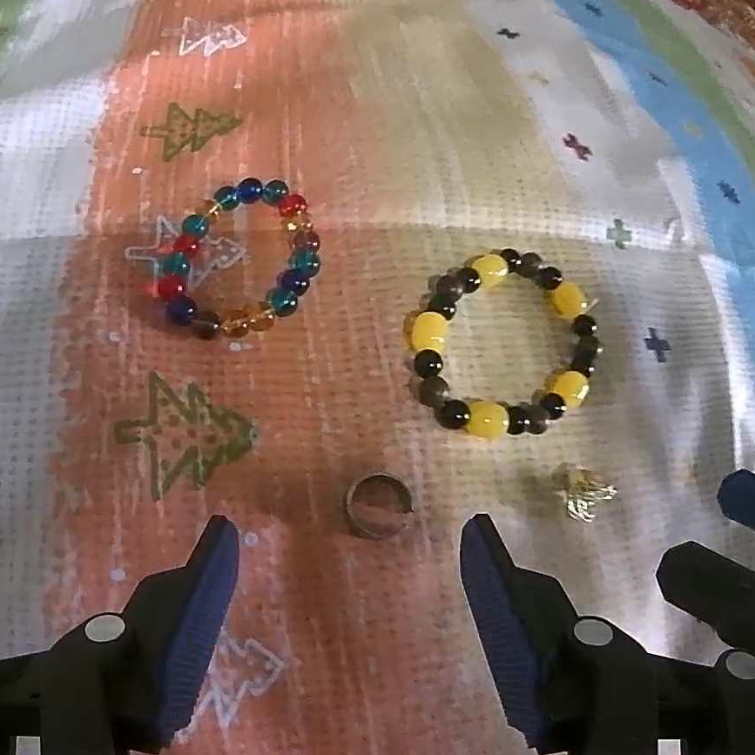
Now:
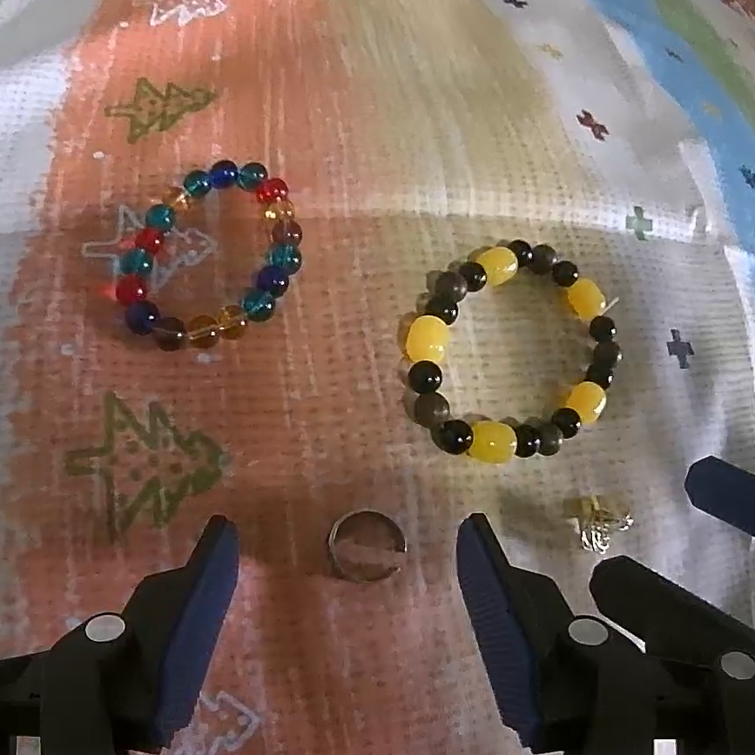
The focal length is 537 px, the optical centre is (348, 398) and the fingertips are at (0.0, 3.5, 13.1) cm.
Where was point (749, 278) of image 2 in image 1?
[725, 283]
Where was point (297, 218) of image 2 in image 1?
[315, 229]
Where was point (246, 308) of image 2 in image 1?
[272, 305]
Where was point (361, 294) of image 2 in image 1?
[371, 294]
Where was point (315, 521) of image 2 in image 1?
[333, 486]
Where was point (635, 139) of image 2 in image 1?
[616, 159]
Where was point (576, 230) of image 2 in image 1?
[561, 240]
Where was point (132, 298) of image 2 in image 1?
[172, 294]
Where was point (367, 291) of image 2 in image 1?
[376, 291]
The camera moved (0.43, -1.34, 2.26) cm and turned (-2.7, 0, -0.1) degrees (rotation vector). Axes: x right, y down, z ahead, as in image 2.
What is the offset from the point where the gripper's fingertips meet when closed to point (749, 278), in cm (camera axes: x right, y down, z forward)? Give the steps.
In image 1: (725, 283)
Lens distortion: too large to triangulate
Depth ≈ 20.7 cm
Right of the camera ≈ 19.9 cm
Down from the camera ≈ -6.0 cm
From the fingertips = (right, down, depth) − fingertips = (19.9, -6.0, 20.7) − (0.0, 3.5, 13.1) = (19.9, -9.5, 7.6) cm
If I closed now, would that point be between the fingertips? no
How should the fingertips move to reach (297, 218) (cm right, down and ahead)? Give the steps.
In image 1: (315, 229)
Lens distortion: small
With the camera's turn undone = (315, 229) rotated by (2.7, 0, 0.1) degrees = (315, 201)
Disparity in x = 315 − 297 = 18 px
Pixels from centre = 315 − 348 = -33 px
Depth = (focal length × move right − pixels from centre × move ahead) / disparity = (537 × 0.43 − (-33) × 2.26) / 18 = (230.91 − (-74.58)) / 18 = 305.49 / 18 = 17.0 cm
Right of the camera ≈ -1.7 cm
Down from the camera ≈ -6.0 cm
From the fingertips = (right, down, depth) − fingertips = (-1.7, -6.0, 17.0) − (0.0, 3.5, 13.1) = (-1.7, -9.5, 3.9) cm
If I closed now, would that point be between the fingertips? no
